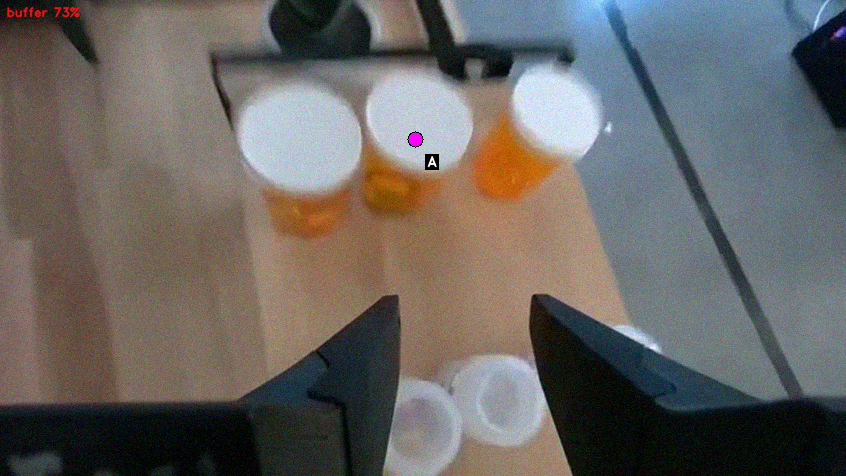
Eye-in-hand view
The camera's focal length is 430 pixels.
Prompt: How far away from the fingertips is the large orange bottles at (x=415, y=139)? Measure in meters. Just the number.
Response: 0.086

